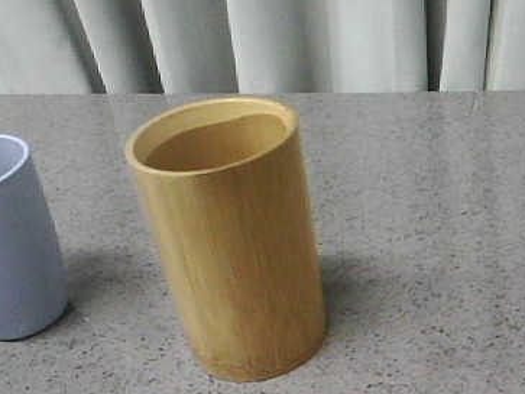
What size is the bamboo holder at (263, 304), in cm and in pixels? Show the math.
Real span ≈ 14.7 cm
Edges: (206, 102), (249, 380)
Span in pixels = √((249 − 206)² + (380 − 102)²) = 281 px
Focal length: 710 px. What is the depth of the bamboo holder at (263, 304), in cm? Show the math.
Depth = focal length × real span / span in pixels = 710 × 14.7 / 281 = 37.1 cm
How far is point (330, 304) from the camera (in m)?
0.429
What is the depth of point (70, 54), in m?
0.735
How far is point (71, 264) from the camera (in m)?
0.493
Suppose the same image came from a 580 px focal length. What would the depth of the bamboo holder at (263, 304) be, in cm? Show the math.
Depth = focal length × real span / span in pixels = 580 × 14.7 / 281 = 30.3 cm
